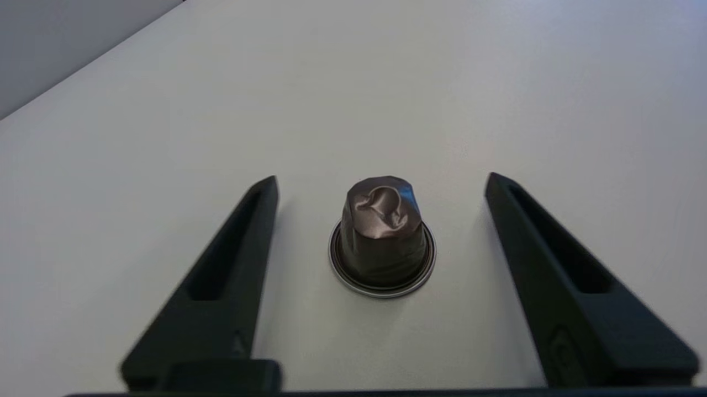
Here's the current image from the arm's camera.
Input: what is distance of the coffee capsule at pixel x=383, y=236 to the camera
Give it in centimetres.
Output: 10.1 centimeters
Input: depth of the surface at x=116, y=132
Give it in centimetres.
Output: 17.8 centimeters
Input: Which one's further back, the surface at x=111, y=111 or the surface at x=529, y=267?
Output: the surface at x=111, y=111
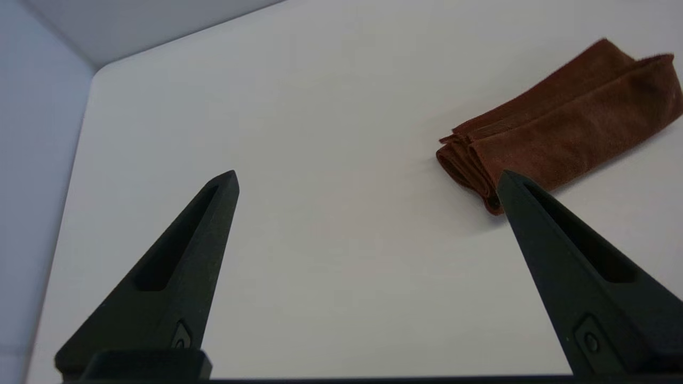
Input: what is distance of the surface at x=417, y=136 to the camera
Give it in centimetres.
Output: 34.3 centimeters
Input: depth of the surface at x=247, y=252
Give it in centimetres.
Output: 32.9 centimeters
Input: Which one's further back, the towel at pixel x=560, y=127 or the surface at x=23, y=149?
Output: the surface at x=23, y=149
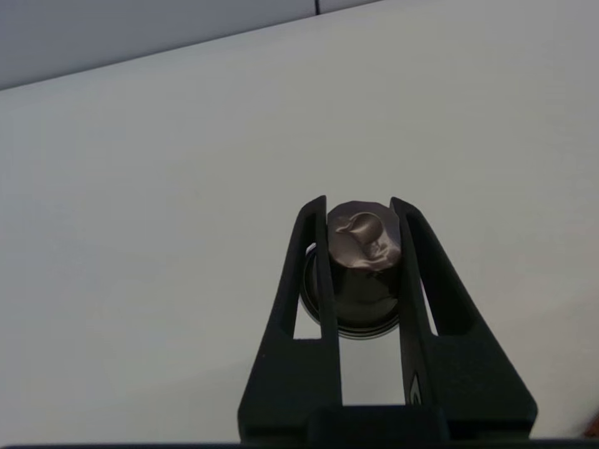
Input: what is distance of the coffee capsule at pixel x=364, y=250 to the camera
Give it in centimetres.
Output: 10.5 centimeters
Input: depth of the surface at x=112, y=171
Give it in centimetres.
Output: 27.7 centimeters
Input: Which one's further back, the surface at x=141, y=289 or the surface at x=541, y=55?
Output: the surface at x=541, y=55
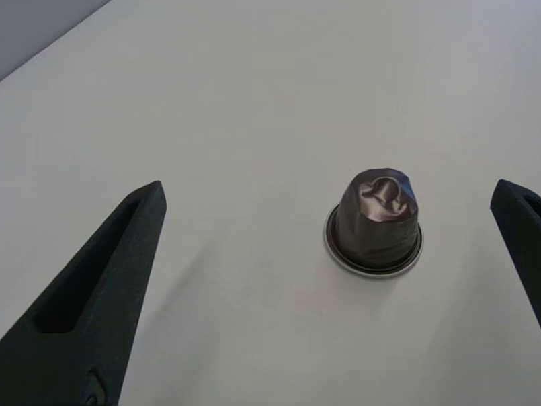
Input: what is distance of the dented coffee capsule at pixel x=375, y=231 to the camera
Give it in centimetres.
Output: 13.9 centimeters
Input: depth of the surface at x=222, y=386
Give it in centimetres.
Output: 13.9 centimeters
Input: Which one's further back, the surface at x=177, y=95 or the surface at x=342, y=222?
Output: the surface at x=177, y=95
